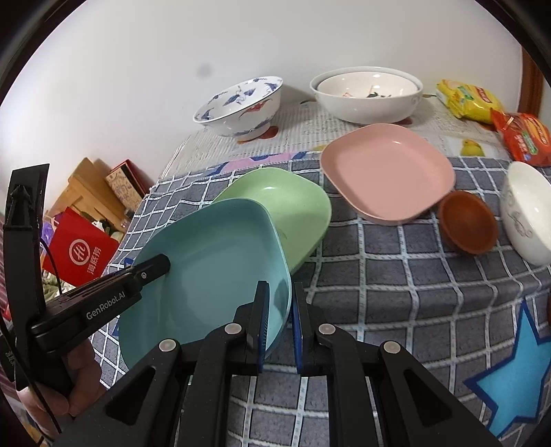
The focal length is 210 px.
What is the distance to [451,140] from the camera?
220mm

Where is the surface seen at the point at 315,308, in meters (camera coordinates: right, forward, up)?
(0.016, 0.092, -0.034)

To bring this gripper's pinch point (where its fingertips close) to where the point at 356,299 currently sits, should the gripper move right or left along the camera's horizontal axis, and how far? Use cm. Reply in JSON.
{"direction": "right", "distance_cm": 5.9}

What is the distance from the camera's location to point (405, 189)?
0.668ft

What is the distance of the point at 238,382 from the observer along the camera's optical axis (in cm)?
15.2

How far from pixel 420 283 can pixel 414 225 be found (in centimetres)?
6.7

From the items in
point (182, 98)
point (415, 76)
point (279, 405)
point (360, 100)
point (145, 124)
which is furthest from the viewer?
point (145, 124)

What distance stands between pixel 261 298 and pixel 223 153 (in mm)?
345

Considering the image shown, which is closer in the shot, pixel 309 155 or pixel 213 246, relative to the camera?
pixel 213 246

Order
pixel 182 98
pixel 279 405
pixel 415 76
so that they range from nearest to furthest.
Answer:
pixel 279 405 → pixel 415 76 → pixel 182 98

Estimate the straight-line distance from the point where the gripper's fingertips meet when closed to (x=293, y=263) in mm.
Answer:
54

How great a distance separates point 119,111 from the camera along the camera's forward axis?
41.9 centimetres

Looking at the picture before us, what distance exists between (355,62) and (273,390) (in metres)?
0.54

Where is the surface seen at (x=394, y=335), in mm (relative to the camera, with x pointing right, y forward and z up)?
(93, 140, -82)

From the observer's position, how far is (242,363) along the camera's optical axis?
0.206 feet

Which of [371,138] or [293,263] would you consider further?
[371,138]

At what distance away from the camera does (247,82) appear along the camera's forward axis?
37.0cm

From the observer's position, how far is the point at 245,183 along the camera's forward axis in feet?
0.87

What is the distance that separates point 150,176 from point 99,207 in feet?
0.91

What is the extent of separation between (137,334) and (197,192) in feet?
0.76

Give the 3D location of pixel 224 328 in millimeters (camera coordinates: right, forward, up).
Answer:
(-22, 75, -37)

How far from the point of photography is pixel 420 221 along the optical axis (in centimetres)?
18.6

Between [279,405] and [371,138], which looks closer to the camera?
[279,405]

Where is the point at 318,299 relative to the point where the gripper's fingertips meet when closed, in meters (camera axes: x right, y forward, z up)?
(0.030, 0.036, -0.016)

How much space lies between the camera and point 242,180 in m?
0.26

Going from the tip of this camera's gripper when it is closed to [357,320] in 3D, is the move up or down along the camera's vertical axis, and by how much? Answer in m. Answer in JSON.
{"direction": "down", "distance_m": 0.033}

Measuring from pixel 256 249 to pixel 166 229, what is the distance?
9.5 centimetres
